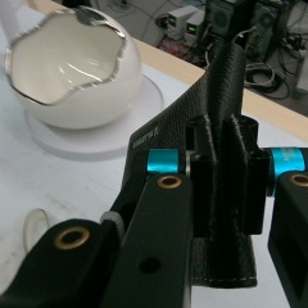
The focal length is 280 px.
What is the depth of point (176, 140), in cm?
14.6
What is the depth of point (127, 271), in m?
0.05
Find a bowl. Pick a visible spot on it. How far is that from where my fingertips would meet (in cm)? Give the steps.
Where the fingertips would meet: at (217, 169), depth ≈ 11.2 cm
Bowl: at (72, 71), depth ≈ 31.3 cm
Forward = object depth − fingertip depth = 31.3 − 11.2 = 20.1 cm
Right of the fingertips ≈ -14.8 cm
Down from the fingertips ≈ -9.9 cm
Total distance = √(forward² + right² + down²) = √(20.1² + (-14.8)² + (-9.9)²) = 26.9 cm
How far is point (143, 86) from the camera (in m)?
0.38
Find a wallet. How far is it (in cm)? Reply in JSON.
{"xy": [226, 96], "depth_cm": 14.0}
